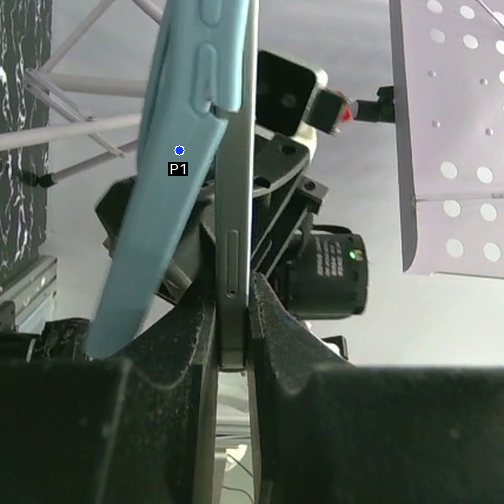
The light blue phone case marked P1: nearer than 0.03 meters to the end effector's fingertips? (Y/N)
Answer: N
